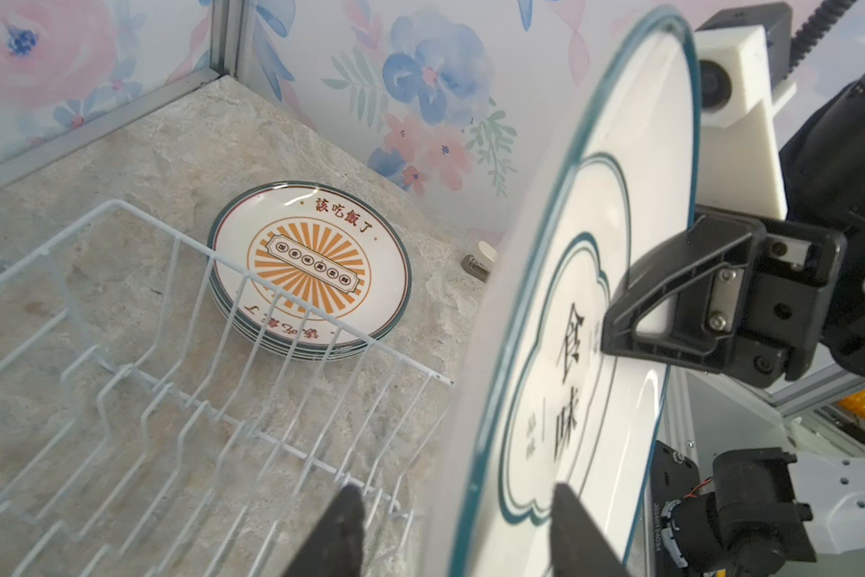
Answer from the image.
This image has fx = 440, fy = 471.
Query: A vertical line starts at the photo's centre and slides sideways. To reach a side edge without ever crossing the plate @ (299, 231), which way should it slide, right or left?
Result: right
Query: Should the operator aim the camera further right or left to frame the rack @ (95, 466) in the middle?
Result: left
